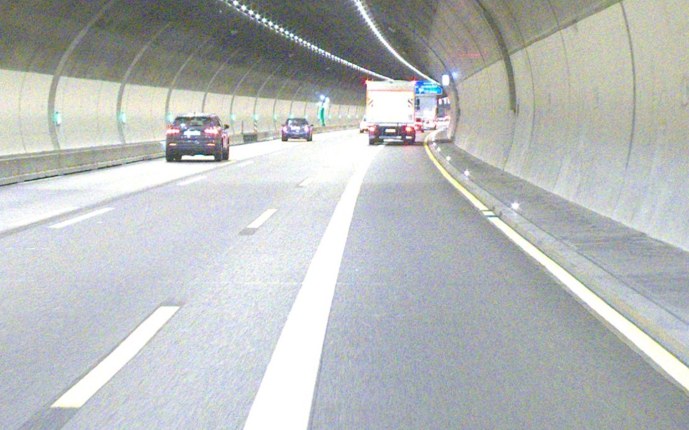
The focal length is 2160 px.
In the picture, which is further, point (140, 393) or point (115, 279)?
point (115, 279)

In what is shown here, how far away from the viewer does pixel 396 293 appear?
18.4 metres

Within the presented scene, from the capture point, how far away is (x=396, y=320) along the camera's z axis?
16152mm

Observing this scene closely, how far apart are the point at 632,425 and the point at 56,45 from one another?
69484 millimetres

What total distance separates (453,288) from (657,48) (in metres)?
10.2

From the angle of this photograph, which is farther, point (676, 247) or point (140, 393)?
point (676, 247)

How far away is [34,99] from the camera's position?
78.1m

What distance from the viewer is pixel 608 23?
111ft

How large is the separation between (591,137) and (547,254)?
559 inches

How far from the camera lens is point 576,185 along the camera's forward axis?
1526 inches

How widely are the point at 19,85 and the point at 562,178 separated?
36.7 m

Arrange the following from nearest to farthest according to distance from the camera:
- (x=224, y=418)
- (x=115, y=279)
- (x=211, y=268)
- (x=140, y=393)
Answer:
(x=224, y=418), (x=140, y=393), (x=115, y=279), (x=211, y=268)

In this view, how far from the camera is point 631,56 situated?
31428mm

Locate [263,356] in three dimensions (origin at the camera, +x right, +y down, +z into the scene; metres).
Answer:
(-0.51, 0.88, 13.61)

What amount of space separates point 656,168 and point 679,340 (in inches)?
548

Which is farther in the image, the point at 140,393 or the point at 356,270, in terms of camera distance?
the point at 356,270

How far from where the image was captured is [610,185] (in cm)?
3299

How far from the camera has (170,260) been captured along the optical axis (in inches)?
881

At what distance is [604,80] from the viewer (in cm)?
3584

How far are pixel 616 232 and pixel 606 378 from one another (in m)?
13.7

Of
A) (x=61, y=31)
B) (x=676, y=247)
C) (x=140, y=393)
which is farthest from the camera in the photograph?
(x=61, y=31)

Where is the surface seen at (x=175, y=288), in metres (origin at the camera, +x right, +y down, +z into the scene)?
(-1.46, 0.63, 18.70)

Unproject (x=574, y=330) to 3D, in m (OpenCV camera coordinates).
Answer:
(1.64, 0.82, 15.38)
